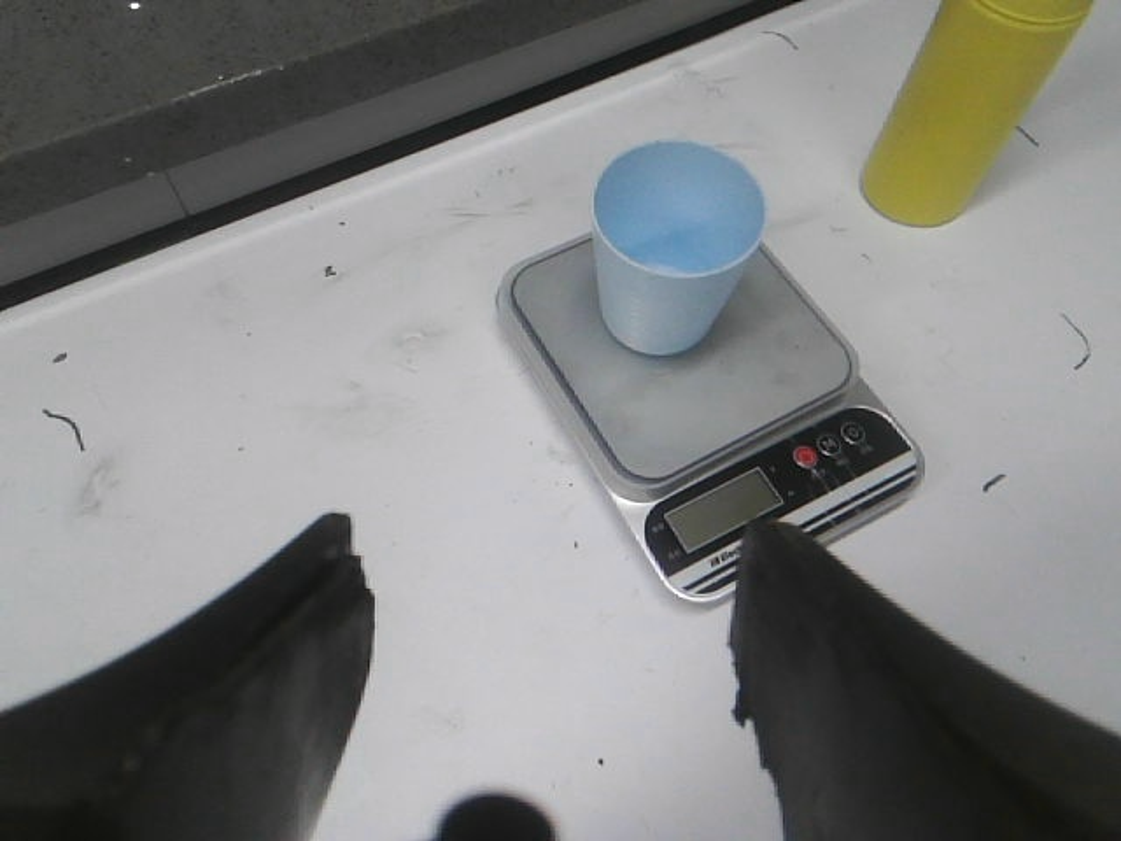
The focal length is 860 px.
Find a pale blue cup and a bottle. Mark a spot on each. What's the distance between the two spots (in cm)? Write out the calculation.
Pale blue cup: pixel (678, 211), depth ~ 40.0 cm
Bottle: pixel (983, 65), depth ~ 42.0 cm
Difference across the image ~ 16.7 cm
Depth difference = 42.0 - 40.0 = 2.0 cm
Straight-line distance = sqrt(difference across the image**2 + depth difference**2) = sqrt(16.7**2 + 2.0**2) = 16.8 cm
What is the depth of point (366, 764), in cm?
36.3
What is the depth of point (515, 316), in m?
0.437
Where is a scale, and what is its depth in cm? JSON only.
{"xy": [733, 430], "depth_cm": 40.7}
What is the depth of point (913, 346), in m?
0.476
